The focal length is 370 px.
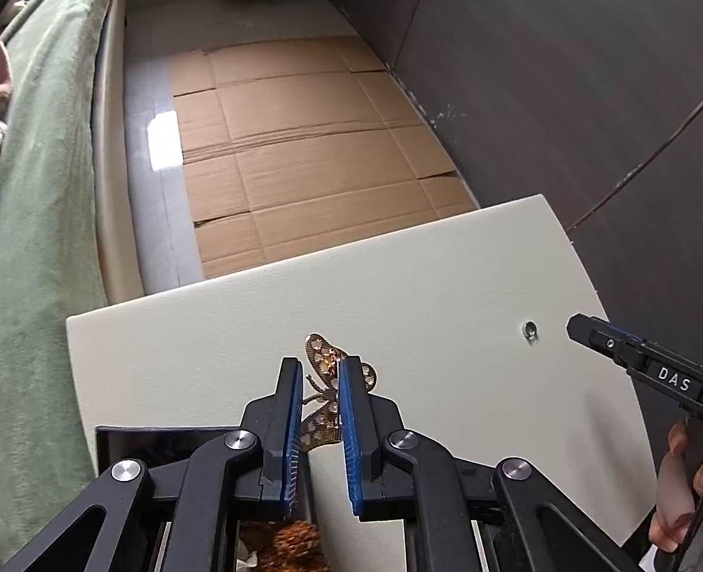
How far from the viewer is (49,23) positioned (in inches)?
12.10

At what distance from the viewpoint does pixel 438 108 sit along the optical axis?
92.3cm

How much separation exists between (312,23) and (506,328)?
1.32m

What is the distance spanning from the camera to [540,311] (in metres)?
0.29

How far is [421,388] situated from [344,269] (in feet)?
0.33

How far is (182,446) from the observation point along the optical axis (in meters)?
0.15

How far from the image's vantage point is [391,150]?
916 mm

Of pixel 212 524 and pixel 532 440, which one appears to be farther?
pixel 532 440

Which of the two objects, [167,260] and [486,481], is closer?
[486,481]

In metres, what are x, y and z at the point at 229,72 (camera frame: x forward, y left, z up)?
(0.923, 0.349, 0.634)

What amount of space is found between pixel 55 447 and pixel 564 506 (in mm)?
265

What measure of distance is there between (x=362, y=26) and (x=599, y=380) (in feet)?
4.28

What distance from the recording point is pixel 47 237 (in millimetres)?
222

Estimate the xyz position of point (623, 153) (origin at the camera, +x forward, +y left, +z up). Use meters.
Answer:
(0.497, -0.491, 0.225)

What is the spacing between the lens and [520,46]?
604mm

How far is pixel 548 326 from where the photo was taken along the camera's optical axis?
0.28 m

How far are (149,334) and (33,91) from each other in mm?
346

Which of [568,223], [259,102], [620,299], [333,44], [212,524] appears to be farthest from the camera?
[333,44]

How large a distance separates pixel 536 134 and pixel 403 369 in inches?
26.34

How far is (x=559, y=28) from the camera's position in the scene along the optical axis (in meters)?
0.50

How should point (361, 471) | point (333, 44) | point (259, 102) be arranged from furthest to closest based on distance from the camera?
point (333, 44) → point (259, 102) → point (361, 471)

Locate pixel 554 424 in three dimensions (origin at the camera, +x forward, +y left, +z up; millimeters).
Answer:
(254, -166, -112)

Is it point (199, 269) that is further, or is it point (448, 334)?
point (199, 269)
